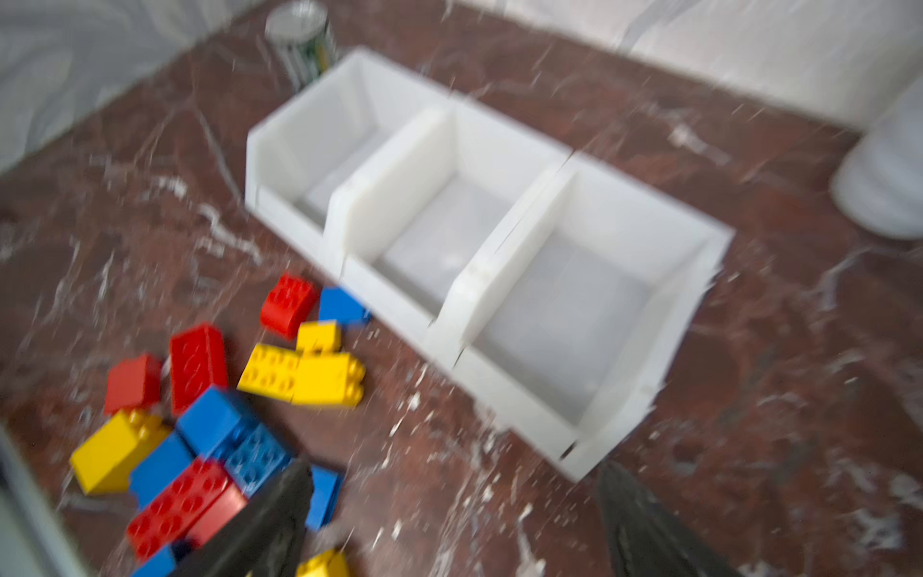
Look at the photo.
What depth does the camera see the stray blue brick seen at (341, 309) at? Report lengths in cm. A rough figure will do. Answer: It's 29cm away.
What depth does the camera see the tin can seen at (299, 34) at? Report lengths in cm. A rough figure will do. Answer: It's 39cm away.
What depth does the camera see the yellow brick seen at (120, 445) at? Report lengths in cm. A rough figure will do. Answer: It's 24cm away.
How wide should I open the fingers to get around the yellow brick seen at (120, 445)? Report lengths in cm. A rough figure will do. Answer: I'd put it at 4cm.
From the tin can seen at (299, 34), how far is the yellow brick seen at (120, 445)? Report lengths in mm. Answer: 426mm or so.
